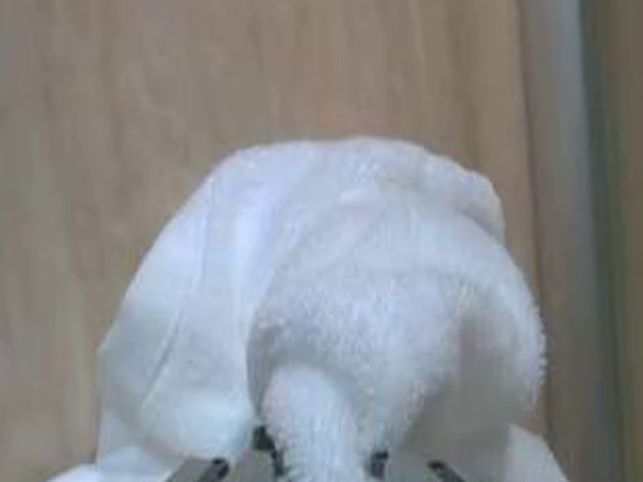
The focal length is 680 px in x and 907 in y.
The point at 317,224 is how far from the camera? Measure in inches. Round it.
8
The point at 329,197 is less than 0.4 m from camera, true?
Yes
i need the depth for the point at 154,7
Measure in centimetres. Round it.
26
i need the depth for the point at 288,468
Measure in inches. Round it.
7
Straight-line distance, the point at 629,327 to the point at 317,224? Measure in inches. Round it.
14
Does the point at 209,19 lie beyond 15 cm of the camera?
Yes
